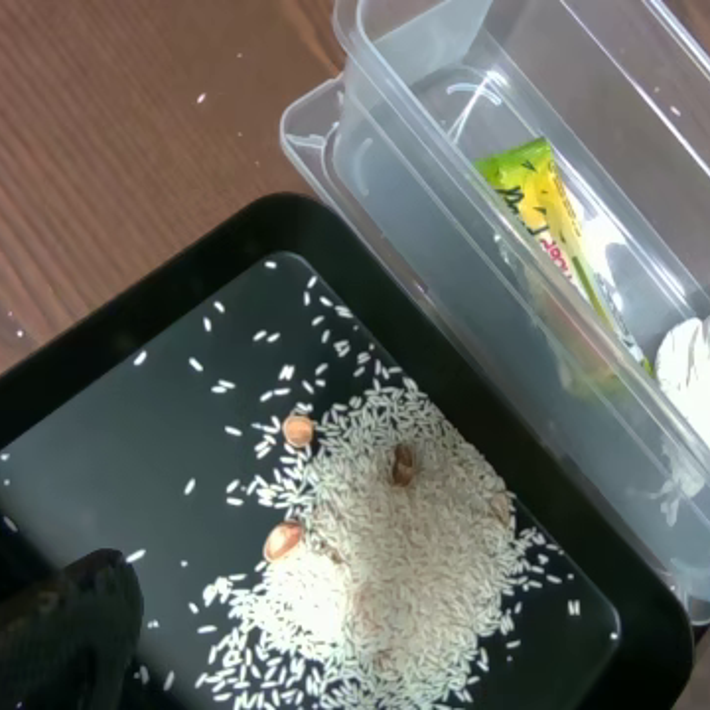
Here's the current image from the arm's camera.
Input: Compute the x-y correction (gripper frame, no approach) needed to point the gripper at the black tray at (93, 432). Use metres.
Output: 0.139 m left, then 0.070 m down.
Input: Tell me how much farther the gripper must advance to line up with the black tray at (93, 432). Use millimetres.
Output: 151 mm.
